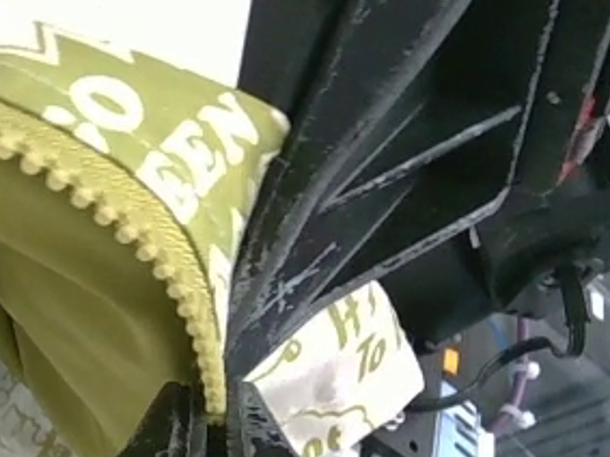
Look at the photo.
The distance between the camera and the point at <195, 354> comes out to 12.9 cm.
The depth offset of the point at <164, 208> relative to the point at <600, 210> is -26.8 cm.
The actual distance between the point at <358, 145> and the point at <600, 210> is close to 25.9 cm.
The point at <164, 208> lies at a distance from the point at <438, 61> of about 7.5 cm.
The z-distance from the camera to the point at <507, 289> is 41.4 cm.
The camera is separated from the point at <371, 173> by 15.5 cm.
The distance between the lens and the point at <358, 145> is 15.1 cm.
